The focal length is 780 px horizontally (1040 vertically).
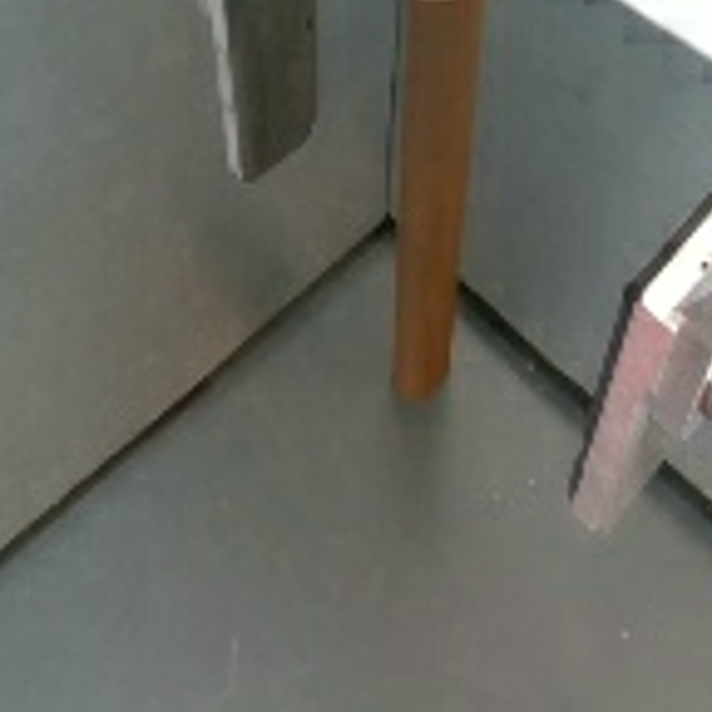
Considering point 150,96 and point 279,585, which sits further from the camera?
point 150,96

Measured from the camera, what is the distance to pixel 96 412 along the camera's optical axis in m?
0.338

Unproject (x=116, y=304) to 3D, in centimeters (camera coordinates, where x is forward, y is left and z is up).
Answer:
(34.4, 10.5, 1.7)

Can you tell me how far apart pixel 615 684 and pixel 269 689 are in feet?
0.441

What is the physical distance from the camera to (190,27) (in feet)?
1.194

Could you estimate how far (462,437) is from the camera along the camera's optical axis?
0.353 m

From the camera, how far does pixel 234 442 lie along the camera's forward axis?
1.159 feet

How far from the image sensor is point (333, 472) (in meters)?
0.345

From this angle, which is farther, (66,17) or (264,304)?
(264,304)

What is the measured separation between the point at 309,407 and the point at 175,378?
62mm

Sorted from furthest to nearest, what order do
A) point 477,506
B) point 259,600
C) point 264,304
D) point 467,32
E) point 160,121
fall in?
point 264,304 → point 160,121 → point 477,506 → point 259,600 → point 467,32

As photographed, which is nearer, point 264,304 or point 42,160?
point 42,160

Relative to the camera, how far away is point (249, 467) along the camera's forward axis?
34.7 cm

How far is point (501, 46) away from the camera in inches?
15.36

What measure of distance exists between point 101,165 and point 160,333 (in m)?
0.059

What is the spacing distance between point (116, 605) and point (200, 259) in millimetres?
124

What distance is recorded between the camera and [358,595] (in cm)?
31.3

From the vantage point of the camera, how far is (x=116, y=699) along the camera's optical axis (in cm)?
29.1

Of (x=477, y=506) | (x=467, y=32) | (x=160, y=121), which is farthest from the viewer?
(x=160, y=121)

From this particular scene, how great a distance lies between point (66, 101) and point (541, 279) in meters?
0.218

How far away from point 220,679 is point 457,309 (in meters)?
0.182

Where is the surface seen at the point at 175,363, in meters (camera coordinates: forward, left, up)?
(0.357, 0.082, -0.003)

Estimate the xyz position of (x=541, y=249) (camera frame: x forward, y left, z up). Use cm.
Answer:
(36.9, -8.8, 3.7)
